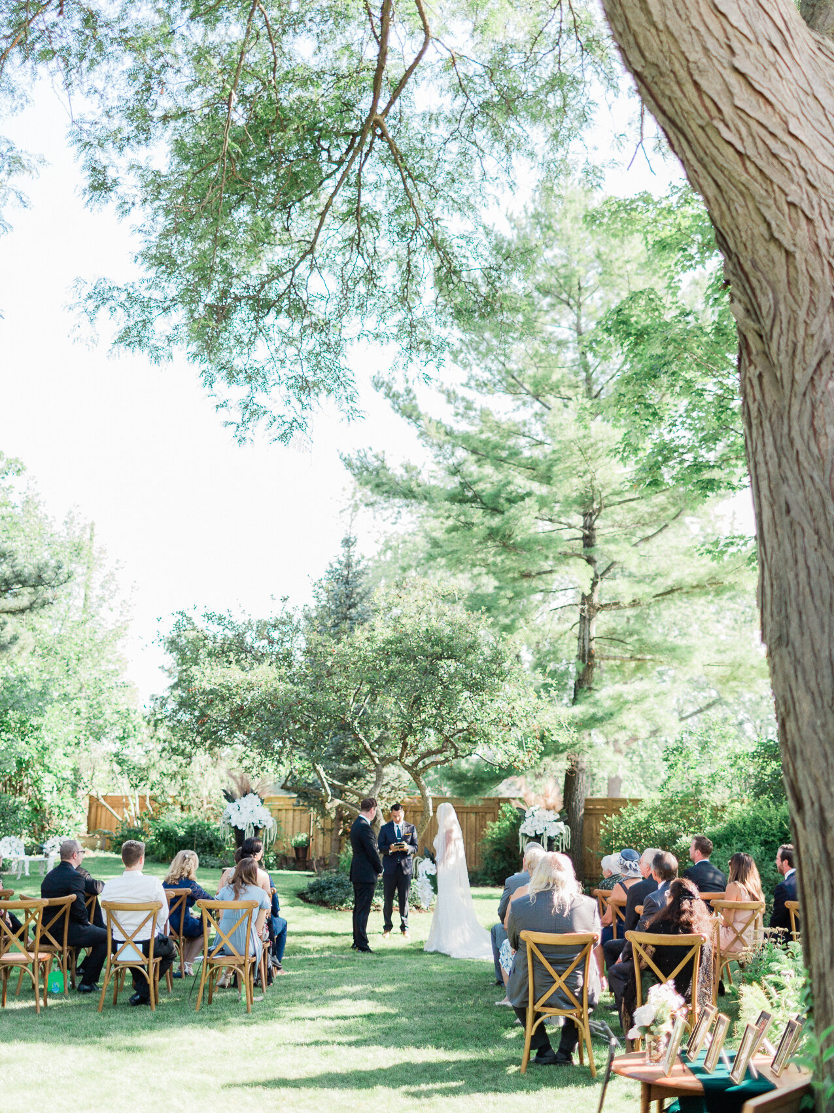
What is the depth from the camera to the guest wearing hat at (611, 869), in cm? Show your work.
Edge pixels: (614, 853), (610, 889)
Real span parallel to the image plane ≈ 36.3 cm
Span in the image = √((614 − 610)² + (889 − 853)²) = 36 px
Focal length ≈ 890 px
Depth = focal length × real span / span in the image = 890 × 36.3 / 36 = 897.4 cm
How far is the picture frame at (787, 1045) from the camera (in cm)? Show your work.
Edge pixels: (800, 1015), (776, 1076)
Real span parallel to the image plane ≈ 23.0 cm
Span in the image = √((800 − 776)² + (1076 − 1015)²) = 66 px
Depth = focal length × real span / span in the image = 890 × 23.0 / 66 = 310.2 cm
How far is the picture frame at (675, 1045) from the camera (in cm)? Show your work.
Edge pixels: (683, 1016), (664, 1075)
Real span parallel to the image plane ≈ 24.4 cm
Span in the image = √((683 − 664)² + (1075 − 1016)²) = 62 px
Depth = focal length × real span / span in the image = 890 × 24.4 / 62 = 350.3 cm
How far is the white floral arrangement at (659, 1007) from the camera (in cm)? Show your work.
Edge pixels: (673, 980), (645, 1040)
Real span parallel to the image plane ≈ 27.5 cm
Span in the image = √((673 − 645)² + (1040 − 980)²) = 66 px
Depth = focal length × real span / span in the image = 890 × 27.5 / 66 = 370.8 cm
